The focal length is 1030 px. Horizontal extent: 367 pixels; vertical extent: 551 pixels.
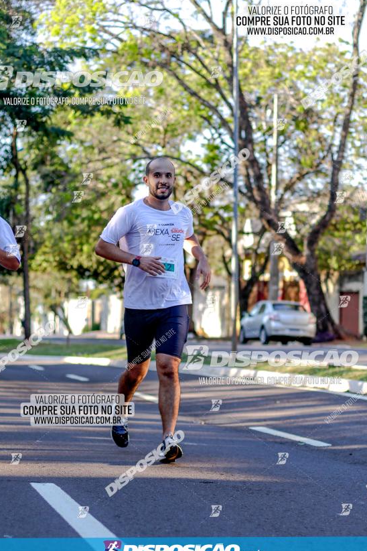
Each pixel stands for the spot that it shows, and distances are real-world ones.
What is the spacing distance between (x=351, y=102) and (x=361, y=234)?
16.2 meters

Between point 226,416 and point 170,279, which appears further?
point 226,416

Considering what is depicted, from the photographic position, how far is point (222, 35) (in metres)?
26.4

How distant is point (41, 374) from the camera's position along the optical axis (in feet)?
60.8

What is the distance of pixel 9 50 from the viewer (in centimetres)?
1869

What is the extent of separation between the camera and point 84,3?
82.3 ft

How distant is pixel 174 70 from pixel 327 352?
10942 millimetres

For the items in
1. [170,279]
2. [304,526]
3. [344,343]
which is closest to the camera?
[304,526]

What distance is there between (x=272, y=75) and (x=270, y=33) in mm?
8883

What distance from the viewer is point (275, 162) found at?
103 feet

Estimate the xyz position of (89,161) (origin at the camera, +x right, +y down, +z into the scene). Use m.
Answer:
(-2.80, -3.38, 30.56)

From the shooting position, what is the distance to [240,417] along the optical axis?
448 inches

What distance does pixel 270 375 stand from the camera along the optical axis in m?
16.2

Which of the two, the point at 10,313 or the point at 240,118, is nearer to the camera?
the point at 240,118

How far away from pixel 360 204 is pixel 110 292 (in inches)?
1183

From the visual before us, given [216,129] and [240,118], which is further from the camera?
[216,129]

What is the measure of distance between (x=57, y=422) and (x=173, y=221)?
3237 millimetres

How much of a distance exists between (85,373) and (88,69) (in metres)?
10.2

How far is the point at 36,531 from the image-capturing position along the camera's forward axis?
474 cm

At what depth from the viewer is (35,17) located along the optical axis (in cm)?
2548

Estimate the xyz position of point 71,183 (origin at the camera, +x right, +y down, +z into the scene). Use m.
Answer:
(-3.27, -2.70, 30.09)

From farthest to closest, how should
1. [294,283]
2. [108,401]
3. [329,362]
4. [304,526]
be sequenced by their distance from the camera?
[294,283]
[329,362]
[108,401]
[304,526]

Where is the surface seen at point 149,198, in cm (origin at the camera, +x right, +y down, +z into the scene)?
(-24, -54, 718)
